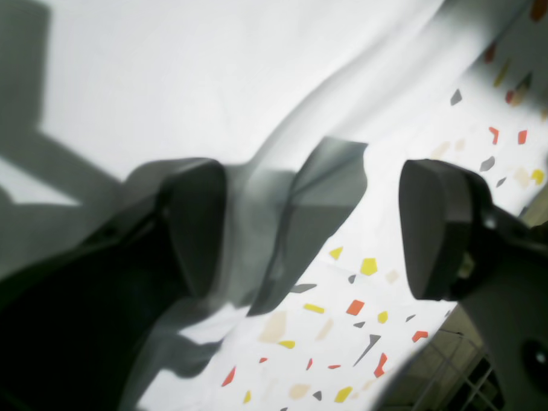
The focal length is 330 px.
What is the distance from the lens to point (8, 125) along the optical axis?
0.088 metres

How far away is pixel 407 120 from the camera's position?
12.5cm

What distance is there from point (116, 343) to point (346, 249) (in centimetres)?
9.8

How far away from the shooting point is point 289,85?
109 mm

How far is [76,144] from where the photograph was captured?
0.094 metres

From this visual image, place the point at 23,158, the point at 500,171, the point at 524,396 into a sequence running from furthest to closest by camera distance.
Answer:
1. the point at 500,171
2. the point at 23,158
3. the point at 524,396

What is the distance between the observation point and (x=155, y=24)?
3.70 inches

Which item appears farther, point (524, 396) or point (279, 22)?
point (279, 22)

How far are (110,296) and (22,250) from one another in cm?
4.6

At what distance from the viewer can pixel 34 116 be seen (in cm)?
8.9

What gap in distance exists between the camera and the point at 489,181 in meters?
0.152

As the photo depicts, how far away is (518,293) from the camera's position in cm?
5.9

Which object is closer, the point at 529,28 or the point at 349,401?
the point at 529,28

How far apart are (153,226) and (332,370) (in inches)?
5.89

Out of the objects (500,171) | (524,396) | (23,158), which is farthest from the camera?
(500,171)

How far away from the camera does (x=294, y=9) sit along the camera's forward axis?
0.329 feet

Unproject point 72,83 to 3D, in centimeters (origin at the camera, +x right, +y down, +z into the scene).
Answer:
(-5.0, -3.1, 9.1)

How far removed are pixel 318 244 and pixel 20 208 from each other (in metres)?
0.093

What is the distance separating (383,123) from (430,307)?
0.120 metres

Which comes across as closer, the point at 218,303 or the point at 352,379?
the point at 218,303

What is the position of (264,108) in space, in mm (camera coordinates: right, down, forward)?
(-3, -31, 108)

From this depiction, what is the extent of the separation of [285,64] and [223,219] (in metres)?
0.053

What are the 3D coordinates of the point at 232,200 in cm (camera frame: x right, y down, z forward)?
(-1.3, -0.2, 10.9)
